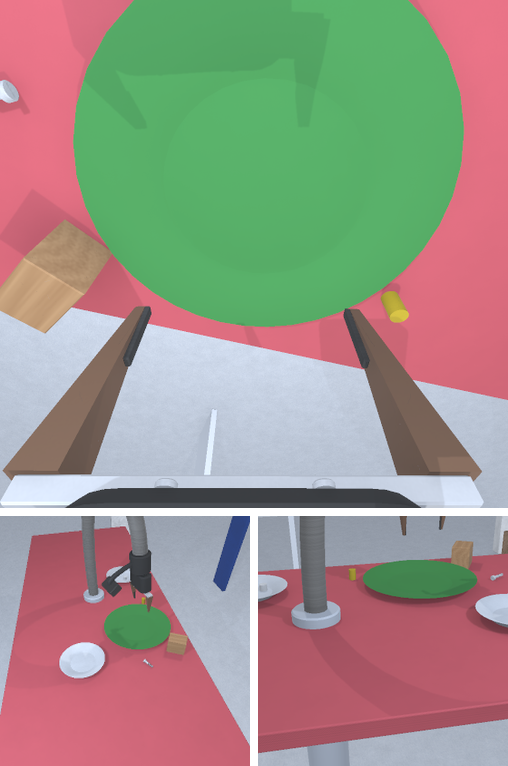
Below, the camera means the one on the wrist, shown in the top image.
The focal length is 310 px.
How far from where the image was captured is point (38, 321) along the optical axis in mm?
225

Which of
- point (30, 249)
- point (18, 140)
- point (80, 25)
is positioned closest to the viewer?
point (80, 25)

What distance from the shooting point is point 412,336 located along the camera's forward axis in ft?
1.02

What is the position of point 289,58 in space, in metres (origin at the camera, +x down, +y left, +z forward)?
(-0.108, -0.020, 0.169)

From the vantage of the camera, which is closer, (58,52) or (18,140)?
(58,52)

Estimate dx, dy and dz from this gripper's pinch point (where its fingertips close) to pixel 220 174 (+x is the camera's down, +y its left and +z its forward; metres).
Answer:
(-0.080, 0.021, 0.076)

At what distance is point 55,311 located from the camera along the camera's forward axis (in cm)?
21.9

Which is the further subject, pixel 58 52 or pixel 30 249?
pixel 30 249

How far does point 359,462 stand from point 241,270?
8.547 ft

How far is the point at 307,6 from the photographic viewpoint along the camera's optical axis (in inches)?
5.98

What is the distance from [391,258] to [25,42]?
0.897 ft

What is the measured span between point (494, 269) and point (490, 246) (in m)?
0.03

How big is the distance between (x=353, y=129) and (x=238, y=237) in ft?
0.36

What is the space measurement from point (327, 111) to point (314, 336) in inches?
8.35

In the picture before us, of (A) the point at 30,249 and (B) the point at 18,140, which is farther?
(A) the point at 30,249

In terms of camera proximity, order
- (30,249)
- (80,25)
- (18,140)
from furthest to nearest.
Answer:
1. (30,249)
2. (18,140)
3. (80,25)

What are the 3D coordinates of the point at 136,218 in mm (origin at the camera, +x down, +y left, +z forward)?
(-26, 86, 223)

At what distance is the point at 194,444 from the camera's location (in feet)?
6.88

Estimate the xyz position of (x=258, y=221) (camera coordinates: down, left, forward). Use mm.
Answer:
(-24, -3, 231)

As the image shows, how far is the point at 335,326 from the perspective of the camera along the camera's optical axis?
302mm

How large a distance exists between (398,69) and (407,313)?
18.4 cm

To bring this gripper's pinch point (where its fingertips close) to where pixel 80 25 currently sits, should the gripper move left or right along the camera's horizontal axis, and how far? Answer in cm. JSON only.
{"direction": "left", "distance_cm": 9.2}

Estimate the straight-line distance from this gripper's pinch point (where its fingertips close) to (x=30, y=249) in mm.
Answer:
219

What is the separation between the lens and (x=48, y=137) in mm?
201

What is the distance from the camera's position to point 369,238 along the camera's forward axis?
0.23 meters

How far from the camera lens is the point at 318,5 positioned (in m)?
0.15
